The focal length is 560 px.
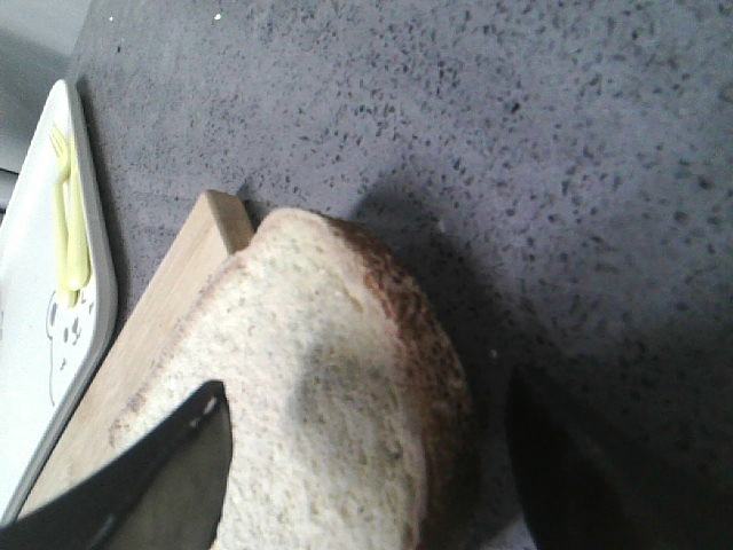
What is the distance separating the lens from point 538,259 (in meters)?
0.132

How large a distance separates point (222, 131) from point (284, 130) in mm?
52

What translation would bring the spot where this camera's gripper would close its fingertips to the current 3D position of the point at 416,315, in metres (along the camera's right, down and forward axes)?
(0.009, -0.020, 0.008)

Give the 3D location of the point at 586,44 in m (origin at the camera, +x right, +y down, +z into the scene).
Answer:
(0.052, -0.050, 0.132)

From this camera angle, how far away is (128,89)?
1.208 ft

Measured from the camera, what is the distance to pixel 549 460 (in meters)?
0.093

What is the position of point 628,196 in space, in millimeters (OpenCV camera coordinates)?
(55, -14, 119)

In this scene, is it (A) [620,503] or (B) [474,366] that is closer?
(A) [620,503]

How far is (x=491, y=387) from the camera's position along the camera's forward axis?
0.136 m

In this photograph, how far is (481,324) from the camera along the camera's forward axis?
0.461ft

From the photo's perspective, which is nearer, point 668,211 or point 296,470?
point 668,211

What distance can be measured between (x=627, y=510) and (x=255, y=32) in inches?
9.46

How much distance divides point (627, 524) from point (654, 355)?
5.3cm

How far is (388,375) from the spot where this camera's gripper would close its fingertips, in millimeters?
9

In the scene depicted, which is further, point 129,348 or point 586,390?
point 129,348

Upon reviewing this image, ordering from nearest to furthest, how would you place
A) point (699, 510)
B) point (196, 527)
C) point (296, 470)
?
point (699, 510) < point (196, 527) < point (296, 470)

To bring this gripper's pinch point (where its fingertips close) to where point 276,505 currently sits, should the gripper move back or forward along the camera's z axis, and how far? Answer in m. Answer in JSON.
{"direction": "forward", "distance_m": 0.020}

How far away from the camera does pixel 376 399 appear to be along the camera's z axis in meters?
0.120

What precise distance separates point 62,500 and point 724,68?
13.2 cm

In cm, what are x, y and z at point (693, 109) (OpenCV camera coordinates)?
(6.5, -3.0, 11.2)

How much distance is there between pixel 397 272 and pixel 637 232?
2.03 inches

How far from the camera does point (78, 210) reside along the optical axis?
1.248 feet

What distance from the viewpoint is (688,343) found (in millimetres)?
106

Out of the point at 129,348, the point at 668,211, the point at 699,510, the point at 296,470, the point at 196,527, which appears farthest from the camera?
the point at 129,348

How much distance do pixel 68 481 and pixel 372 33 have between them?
0.264 metres

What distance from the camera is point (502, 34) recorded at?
0.150 metres

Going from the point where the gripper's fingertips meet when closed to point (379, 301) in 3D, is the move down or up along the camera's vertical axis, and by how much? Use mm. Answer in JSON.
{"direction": "up", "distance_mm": 23}
